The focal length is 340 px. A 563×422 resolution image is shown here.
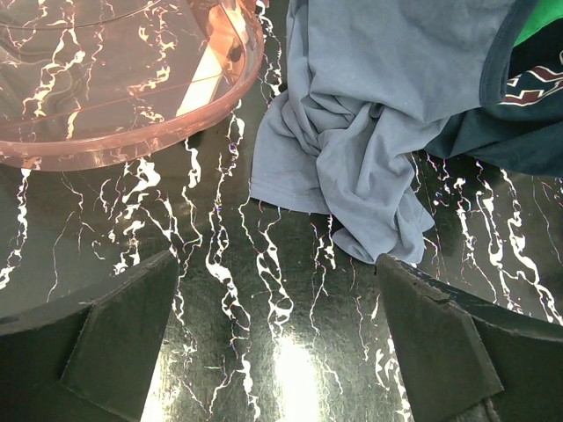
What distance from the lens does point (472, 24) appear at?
29.5cm

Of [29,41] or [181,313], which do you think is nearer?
[181,313]

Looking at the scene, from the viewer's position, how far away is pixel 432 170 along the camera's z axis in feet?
1.519

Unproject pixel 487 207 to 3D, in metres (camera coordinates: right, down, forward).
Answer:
(0.275, -0.009, 0.456)

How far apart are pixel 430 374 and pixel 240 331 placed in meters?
0.270

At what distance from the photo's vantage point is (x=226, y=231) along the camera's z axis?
0.382 metres

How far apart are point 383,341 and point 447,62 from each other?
11.40 inches

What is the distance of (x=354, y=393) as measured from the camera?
344 millimetres

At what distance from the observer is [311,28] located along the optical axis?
38.5 cm

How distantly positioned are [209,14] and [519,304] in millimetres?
540

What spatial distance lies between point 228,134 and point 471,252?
1.112 feet

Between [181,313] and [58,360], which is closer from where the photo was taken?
[58,360]

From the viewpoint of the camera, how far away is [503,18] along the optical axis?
28.3 centimetres

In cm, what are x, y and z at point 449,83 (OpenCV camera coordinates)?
(16.2, -12.8, 33.2)

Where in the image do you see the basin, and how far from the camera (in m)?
[113,97], 0.418 m

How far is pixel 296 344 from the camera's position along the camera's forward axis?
0.351 metres

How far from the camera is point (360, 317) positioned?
0.373m

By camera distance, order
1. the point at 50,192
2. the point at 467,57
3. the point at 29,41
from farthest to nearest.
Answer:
the point at 29,41
the point at 50,192
the point at 467,57
